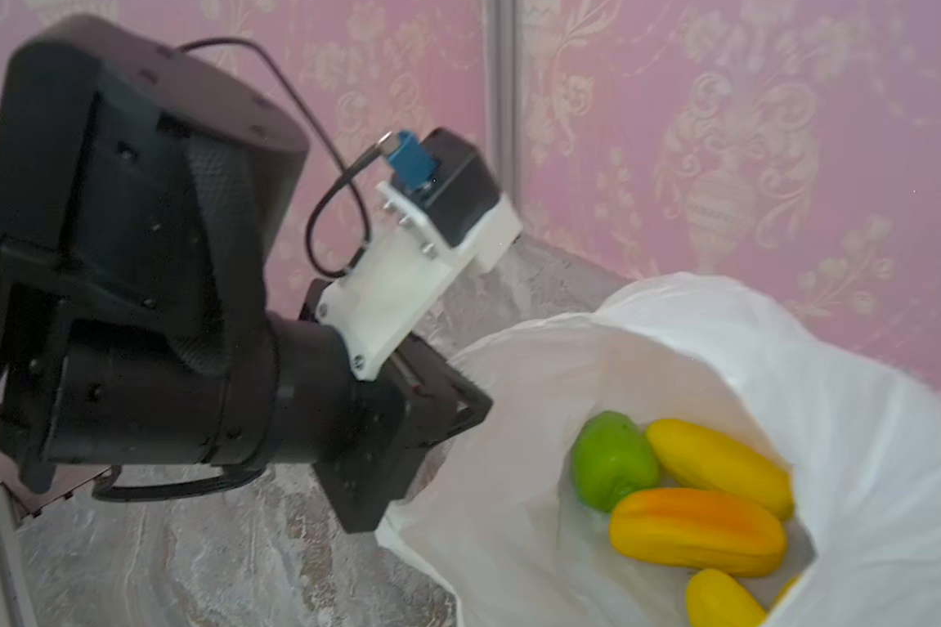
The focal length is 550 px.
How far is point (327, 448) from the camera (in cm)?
22.6
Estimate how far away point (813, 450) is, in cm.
17.8
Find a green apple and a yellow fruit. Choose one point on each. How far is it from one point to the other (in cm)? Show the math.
Green apple: at (612, 471), depth ≈ 44.8 cm
Yellow fruit: at (719, 463), depth ≈ 45.7 cm
Gap in the image plane ≈ 9.1 cm
Depth gap = 45.7 − 44.8 = 0.9 cm
Distance = √(gap in the image plane² + depth gap²) = √(9.1² + 0.9²) = 9.1 cm
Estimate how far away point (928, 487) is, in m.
0.181
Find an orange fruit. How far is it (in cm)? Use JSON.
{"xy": [698, 530], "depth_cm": 41.3}
